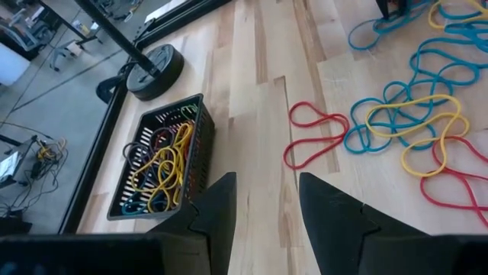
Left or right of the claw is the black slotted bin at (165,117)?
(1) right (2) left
(2) left
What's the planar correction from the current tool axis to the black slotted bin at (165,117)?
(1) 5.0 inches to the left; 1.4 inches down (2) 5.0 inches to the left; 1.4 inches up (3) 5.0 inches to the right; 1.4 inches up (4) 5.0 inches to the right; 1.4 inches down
(1) 5.0 inches to the left; 1.4 inches down
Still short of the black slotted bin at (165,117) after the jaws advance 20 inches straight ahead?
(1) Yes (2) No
(2) No
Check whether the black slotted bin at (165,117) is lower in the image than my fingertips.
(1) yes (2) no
(2) no
